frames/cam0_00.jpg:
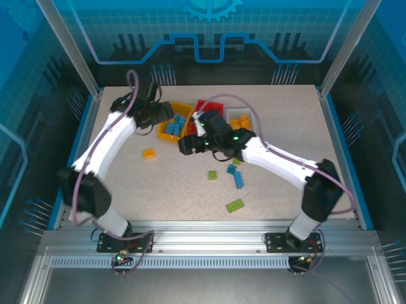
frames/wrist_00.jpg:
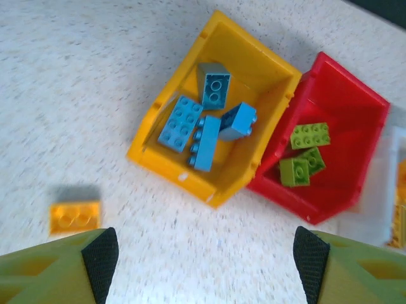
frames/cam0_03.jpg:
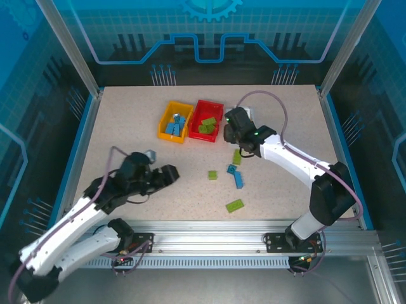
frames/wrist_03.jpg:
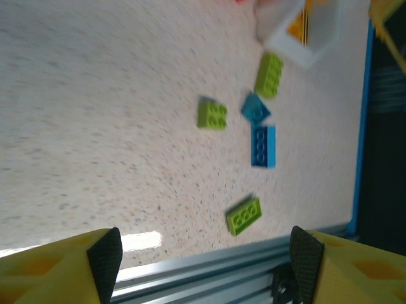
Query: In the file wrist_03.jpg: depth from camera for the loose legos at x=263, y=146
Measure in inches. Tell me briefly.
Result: Depth: 14.3 inches.
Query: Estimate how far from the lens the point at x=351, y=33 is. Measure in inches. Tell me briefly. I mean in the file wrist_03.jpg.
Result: The camera is 23.8 inches from the point at x=351, y=33.
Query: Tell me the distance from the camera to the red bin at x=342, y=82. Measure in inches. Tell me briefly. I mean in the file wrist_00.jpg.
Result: Somewhere near 12.0 inches.
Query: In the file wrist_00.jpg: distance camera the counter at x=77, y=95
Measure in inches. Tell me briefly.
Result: Somewhere near 11.2 inches.
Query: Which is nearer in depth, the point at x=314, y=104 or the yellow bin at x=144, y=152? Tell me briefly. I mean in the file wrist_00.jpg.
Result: The yellow bin at x=144, y=152.
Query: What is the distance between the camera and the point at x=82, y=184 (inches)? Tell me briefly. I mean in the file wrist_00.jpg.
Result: It's 11.0 inches away.
